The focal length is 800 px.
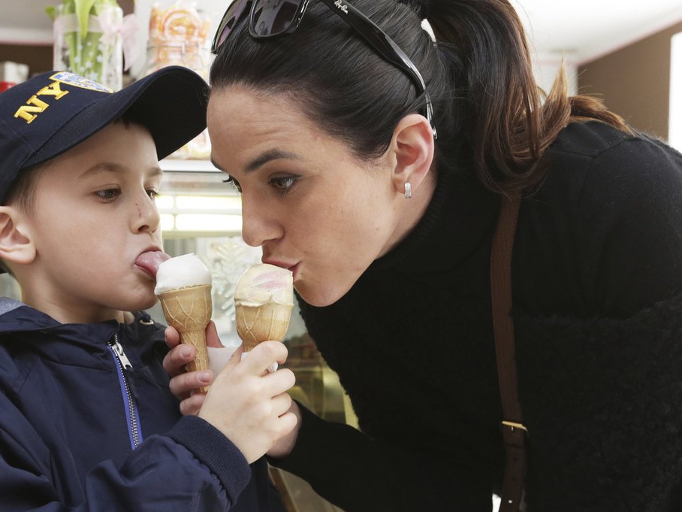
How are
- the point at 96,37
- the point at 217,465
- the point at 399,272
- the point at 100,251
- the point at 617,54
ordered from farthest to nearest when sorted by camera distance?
the point at 617,54 > the point at 96,37 > the point at 399,272 > the point at 100,251 > the point at 217,465

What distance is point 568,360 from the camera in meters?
1.54

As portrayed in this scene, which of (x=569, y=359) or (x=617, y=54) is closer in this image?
(x=569, y=359)

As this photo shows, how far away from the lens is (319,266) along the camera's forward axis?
1.52 m

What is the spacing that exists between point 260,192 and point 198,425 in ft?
1.46

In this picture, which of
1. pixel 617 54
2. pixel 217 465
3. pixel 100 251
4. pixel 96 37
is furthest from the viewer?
pixel 617 54

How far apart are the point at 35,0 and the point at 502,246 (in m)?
7.62

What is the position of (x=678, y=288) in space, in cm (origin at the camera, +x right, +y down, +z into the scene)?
(60, 6, 146)

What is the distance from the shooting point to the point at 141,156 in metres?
1.48

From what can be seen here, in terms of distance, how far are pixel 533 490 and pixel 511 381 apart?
0.84 feet

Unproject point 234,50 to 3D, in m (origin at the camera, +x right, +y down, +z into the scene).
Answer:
(-0.19, -0.37, 1.47)

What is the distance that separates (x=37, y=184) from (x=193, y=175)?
0.77 metres

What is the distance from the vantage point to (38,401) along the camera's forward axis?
1.29 m

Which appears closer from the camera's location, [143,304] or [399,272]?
[143,304]

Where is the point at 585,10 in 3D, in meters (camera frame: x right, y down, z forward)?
(2.47, -2.49, 8.27)

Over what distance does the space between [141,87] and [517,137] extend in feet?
2.35

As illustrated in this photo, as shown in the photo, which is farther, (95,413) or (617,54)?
(617,54)

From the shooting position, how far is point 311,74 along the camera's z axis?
1.43 metres

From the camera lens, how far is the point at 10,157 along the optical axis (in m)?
1.37

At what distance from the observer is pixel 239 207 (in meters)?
2.19

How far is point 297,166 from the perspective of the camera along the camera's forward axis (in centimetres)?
140

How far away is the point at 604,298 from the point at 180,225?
44.1 inches

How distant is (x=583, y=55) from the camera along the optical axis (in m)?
10.1
